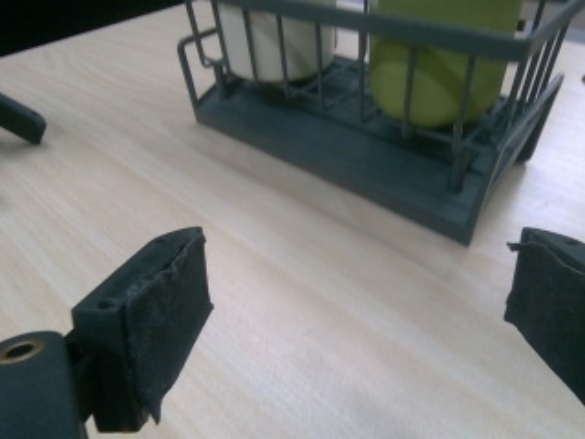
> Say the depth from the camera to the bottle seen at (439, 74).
It's 6.9 in away.
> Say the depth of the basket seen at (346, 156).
It's 9.6 in away.
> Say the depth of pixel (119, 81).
It's 15.8 in away.
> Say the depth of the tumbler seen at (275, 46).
It's 9.3 in away.
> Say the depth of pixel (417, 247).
It's 8.1 in away.
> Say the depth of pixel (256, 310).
It's 7.4 in away.
